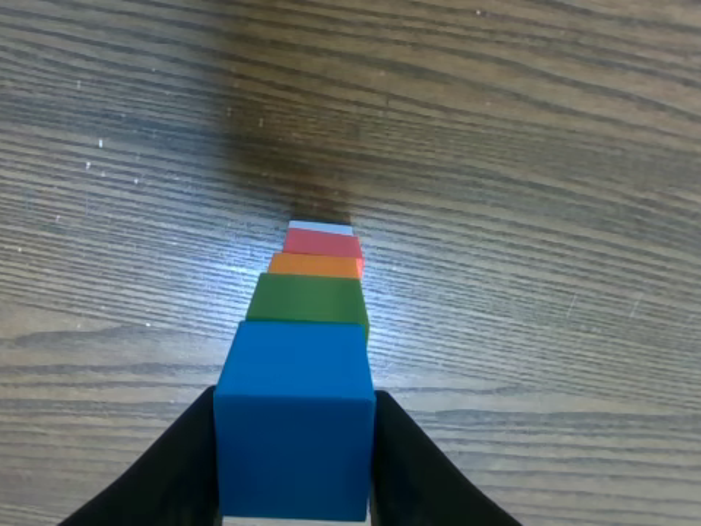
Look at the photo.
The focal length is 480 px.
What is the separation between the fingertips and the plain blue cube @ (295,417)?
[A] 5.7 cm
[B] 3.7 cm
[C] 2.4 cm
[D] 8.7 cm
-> C
